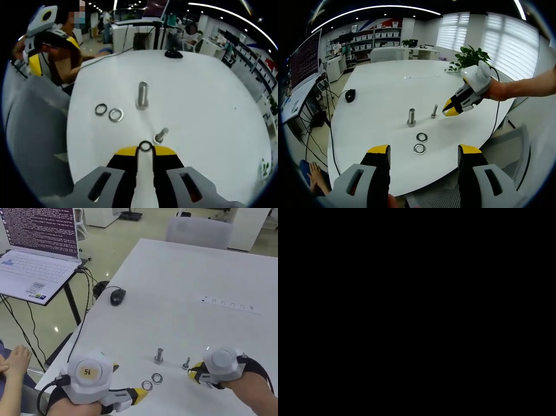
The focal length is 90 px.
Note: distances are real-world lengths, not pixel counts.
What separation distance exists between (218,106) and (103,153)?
0.369 meters

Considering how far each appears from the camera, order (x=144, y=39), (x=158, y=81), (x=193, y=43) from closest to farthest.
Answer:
1. (x=158, y=81)
2. (x=193, y=43)
3. (x=144, y=39)

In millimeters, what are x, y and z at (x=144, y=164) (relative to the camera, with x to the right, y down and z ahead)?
(4, 112, 148)

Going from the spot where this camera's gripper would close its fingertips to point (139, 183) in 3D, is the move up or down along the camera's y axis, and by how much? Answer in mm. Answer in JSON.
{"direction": "down", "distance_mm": 82}

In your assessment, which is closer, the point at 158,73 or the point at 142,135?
the point at 142,135

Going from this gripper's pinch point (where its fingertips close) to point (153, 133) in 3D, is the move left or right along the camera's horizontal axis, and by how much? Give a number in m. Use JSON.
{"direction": "right", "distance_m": 0.021}

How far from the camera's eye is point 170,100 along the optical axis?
0.792 ft

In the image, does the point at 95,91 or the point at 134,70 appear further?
the point at 134,70

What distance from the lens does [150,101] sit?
0.777 feet

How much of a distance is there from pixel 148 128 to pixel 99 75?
250 mm

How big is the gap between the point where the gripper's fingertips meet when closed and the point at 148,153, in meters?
0.048

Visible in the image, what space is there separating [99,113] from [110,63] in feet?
0.822

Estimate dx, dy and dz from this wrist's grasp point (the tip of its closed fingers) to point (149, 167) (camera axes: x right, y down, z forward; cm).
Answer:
(1.1, 5.6, 1.9)

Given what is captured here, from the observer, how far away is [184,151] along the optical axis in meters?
0.163

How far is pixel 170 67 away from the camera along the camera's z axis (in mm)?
349

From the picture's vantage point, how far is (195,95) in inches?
10.24

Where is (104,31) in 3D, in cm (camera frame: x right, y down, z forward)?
(-137.1, -270.1, 230.1)

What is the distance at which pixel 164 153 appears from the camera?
8.3 cm

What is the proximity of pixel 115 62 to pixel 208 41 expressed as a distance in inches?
123.53

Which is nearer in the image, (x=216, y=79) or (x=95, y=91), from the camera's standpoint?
(x=95, y=91)

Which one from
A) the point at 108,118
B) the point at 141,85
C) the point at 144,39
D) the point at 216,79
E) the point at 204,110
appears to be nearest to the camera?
the point at 141,85

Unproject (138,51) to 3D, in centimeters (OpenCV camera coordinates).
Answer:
(-1.6, -28.7, 42.9)

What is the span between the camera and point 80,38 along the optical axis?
8.855 feet

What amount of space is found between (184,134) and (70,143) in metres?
0.266

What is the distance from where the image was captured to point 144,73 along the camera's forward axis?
0.308 m

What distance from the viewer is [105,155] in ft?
0.501

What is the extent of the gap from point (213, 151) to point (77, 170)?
1.042 ft
